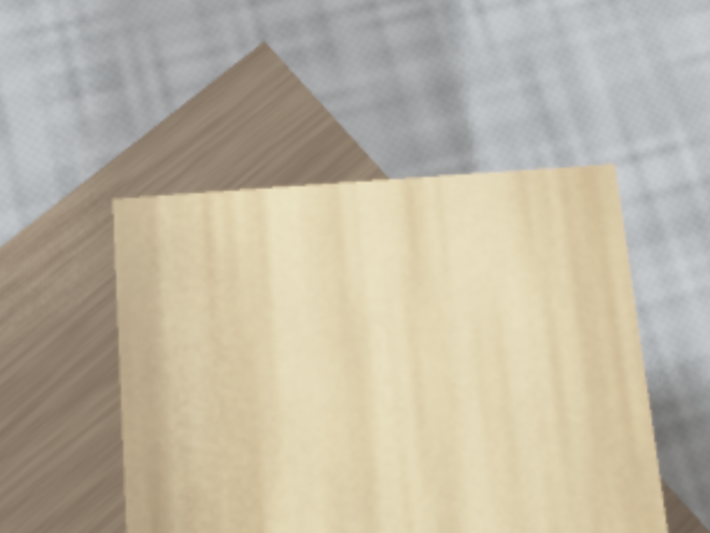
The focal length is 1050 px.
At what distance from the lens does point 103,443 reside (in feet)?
0.657

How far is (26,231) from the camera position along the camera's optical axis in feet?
0.683

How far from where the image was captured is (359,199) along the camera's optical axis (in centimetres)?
12.5

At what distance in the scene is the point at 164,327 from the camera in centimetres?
12.1

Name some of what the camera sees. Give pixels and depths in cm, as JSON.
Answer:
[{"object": "block", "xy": [396, 506], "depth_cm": 11.8}]

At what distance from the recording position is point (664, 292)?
21.2 centimetres

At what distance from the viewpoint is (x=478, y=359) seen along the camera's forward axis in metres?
0.121

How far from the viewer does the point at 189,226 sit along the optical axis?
4.85 inches

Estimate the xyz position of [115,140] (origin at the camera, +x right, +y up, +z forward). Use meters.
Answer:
(-0.048, 0.025, 0.213)

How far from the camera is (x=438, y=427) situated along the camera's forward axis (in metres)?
0.120
